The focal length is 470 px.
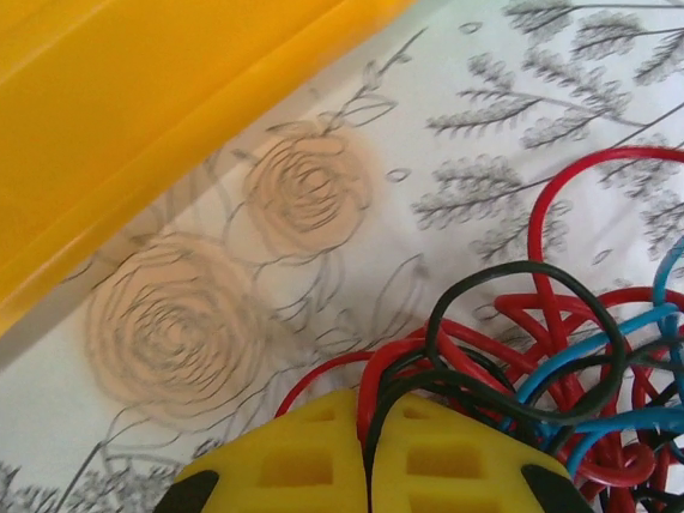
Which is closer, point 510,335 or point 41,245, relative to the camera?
point 41,245

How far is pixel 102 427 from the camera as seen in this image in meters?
0.103

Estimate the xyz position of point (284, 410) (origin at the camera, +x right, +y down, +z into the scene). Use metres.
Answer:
(-0.013, 0.034, 0.104)

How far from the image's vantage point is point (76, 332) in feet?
0.336

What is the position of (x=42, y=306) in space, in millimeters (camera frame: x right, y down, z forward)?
(-64, 11, 102)

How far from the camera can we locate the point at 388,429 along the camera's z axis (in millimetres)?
75

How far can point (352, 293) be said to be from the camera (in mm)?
104

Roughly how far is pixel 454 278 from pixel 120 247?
0.241 feet

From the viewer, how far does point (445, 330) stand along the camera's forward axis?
100mm

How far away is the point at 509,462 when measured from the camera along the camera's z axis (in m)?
0.064

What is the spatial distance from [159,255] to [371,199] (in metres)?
0.048

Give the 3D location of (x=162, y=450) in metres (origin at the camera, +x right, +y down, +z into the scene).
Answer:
(-0.039, 0.042, 0.103)

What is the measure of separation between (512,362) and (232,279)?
62 mm

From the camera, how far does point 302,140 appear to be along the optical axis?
10.3 centimetres

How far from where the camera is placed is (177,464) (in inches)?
4.08

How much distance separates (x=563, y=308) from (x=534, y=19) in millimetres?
66

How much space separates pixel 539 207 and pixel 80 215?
9.0 cm

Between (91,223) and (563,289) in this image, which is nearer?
(91,223)

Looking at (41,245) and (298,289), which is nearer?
(41,245)

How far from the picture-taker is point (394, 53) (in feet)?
0.337

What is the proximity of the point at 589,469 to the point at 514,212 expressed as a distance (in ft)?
0.176
